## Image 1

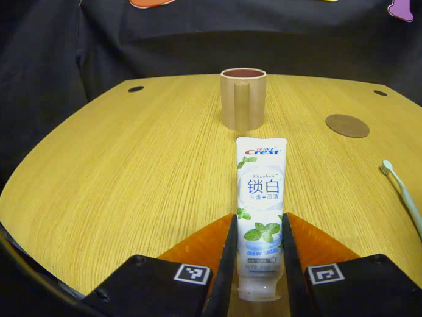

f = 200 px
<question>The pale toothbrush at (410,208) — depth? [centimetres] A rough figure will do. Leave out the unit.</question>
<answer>13</answer>
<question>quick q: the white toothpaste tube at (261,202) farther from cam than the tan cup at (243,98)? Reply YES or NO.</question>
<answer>NO</answer>
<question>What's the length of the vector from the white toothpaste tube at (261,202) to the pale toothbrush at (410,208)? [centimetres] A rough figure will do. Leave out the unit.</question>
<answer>20</answer>
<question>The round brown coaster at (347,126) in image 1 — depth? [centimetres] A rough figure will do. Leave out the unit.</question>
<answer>30</answer>
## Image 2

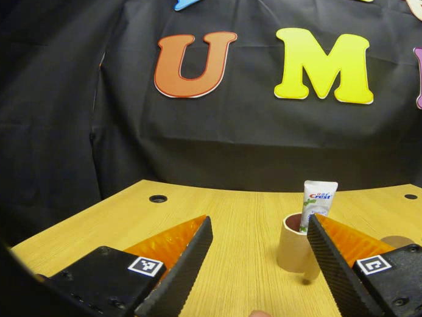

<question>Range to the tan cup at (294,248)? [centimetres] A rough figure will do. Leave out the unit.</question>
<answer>23</answer>
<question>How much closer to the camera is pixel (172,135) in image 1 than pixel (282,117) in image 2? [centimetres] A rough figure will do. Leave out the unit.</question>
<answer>23</answer>
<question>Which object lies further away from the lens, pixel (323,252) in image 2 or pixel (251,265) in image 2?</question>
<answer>pixel (251,265) in image 2</answer>
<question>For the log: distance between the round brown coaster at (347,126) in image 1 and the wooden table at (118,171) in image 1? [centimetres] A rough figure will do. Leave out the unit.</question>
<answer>40</answer>
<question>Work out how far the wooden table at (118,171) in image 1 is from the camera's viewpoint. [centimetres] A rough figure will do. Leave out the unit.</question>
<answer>26</answer>
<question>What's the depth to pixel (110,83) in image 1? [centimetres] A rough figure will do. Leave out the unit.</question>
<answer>68</answer>
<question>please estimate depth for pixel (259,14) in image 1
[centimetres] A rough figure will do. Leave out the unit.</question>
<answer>45</answer>
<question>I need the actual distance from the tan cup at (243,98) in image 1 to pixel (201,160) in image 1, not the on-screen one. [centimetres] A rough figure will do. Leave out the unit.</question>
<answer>12</answer>
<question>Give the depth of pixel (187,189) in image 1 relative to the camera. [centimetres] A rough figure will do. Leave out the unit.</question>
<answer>23</answer>
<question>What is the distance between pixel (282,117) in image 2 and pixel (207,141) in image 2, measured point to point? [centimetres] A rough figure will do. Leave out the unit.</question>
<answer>25</answer>
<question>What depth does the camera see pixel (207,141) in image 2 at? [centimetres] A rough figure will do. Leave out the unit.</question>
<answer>61</answer>
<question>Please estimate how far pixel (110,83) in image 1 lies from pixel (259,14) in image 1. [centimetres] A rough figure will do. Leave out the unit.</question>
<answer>64</answer>
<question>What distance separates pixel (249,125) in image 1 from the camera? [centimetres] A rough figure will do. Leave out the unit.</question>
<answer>31</answer>
